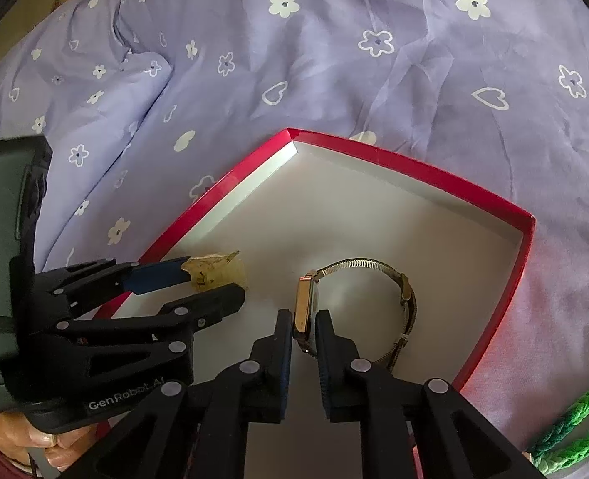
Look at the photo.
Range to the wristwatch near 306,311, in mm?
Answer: The camera is 116 millimetres from the wristwatch near 306,311.
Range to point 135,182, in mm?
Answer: The camera is 322 millimetres from point 135,182.
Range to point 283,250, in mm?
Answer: The camera is 171 millimetres from point 283,250.
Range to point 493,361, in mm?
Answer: The camera is 85 millimetres from point 493,361.
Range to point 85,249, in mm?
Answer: The camera is 280 millimetres from point 85,249.
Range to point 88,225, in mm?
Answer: The camera is 321 millimetres from point 88,225.
